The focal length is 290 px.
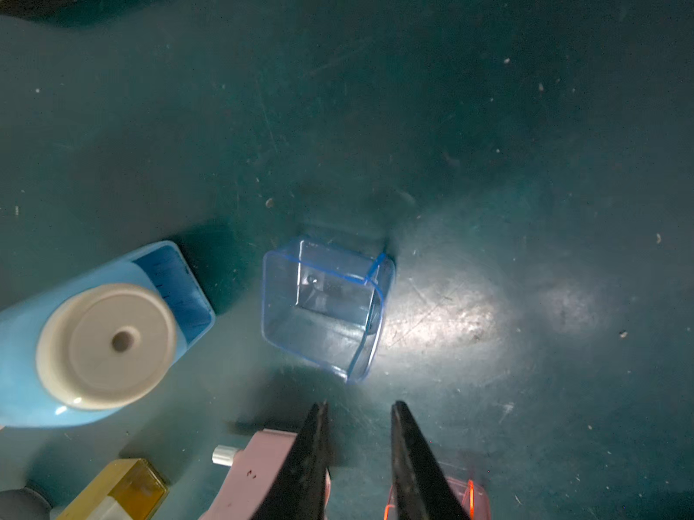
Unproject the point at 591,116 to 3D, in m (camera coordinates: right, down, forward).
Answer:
(0.089, -0.049, 0.106)

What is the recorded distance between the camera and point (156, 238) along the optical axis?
188 mm

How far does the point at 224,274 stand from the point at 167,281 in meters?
0.032

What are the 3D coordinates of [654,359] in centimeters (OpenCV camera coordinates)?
(13.8, 4.2, 13.1)

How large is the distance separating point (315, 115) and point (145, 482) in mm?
372

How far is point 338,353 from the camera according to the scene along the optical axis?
0.181m

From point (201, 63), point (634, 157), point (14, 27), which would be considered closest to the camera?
point (634, 157)

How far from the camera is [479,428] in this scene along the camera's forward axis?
0.171 metres

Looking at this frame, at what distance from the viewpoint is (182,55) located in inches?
5.49

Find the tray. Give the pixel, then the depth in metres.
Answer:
(324, 310), 0.172 metres

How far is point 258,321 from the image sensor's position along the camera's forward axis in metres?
0.191

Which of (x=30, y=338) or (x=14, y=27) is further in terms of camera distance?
(x=14, y=27)

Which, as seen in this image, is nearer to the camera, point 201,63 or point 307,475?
point 307,475

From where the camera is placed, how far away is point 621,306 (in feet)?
0.417

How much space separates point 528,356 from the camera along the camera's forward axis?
0.147 m

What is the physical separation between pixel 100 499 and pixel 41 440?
201mm

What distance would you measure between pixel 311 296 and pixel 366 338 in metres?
0.039

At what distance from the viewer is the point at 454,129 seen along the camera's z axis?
0.391 ft
